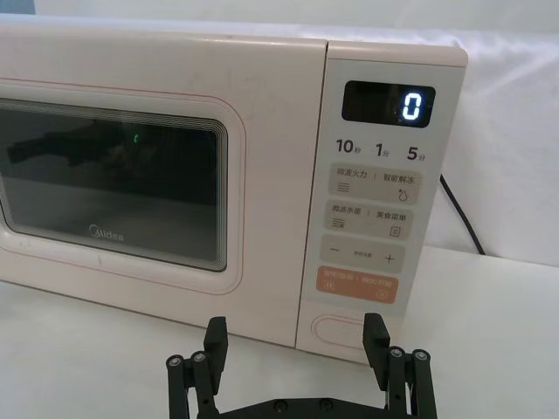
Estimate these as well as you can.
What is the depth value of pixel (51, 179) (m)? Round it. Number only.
0.29
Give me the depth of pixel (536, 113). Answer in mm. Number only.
427
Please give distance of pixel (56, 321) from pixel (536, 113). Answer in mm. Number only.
589
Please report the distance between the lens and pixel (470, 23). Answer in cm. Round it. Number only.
50
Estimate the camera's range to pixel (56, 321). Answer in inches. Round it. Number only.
13
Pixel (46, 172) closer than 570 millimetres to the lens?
Yes
